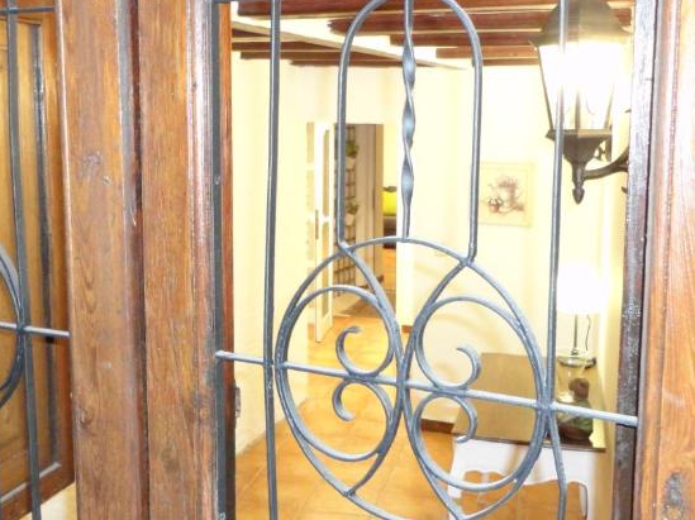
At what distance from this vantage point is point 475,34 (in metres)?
0.92

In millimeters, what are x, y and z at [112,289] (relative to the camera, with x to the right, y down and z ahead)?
(-322, 40, 1109)

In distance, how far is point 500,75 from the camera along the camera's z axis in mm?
5566

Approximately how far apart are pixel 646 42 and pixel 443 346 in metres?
5.05

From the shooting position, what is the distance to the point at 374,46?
425cm

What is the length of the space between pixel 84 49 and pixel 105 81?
0.06 meters

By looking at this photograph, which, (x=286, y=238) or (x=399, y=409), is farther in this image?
(x=286, y=238)

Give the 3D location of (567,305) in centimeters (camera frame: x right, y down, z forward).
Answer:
(99, 20, 380)

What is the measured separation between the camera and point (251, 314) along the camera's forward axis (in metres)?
4.92

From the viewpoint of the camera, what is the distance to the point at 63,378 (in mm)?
2968

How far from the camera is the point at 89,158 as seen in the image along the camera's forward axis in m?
1.10

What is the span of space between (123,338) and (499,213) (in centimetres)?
490

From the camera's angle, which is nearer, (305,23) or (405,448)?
(305,23)

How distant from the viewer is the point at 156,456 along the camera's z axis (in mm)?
1132

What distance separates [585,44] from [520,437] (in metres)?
1.76

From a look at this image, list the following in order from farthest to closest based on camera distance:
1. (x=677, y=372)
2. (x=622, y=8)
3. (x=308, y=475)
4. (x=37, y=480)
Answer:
(x=308, y=475) > (x=622, y=8) > (x=37, y=480) > (x=677, y=372)

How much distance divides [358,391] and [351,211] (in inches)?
150

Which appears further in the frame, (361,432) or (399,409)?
(361,432)

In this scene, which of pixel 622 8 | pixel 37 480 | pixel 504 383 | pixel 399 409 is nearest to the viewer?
pixel 399 409

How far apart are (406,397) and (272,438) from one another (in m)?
0.21

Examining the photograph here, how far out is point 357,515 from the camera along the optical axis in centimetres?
426

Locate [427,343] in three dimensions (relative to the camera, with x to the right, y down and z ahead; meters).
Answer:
(0.58, 0.62, 6.20)

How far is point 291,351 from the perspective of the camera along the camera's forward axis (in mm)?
5732
